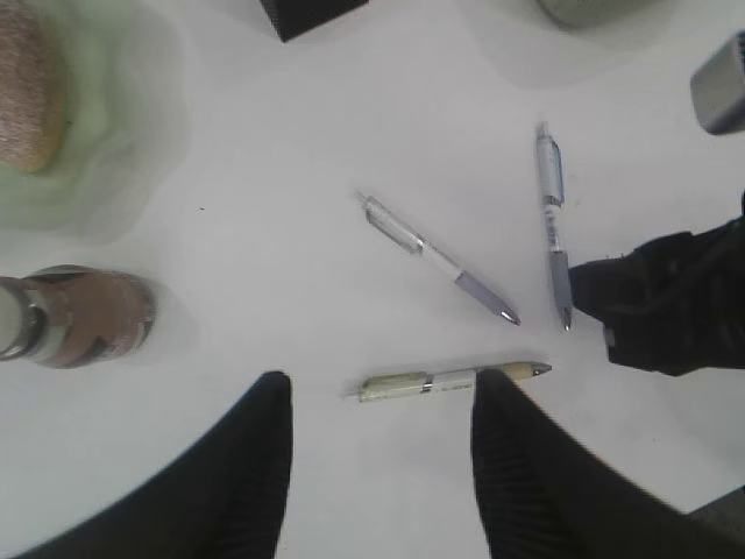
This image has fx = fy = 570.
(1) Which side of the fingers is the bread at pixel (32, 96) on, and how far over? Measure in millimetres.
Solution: 208 mm to the left
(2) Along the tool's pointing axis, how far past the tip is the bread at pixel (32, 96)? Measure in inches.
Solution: around 10.1 in
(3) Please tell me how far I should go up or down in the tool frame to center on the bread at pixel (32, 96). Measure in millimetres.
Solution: 41 mm up
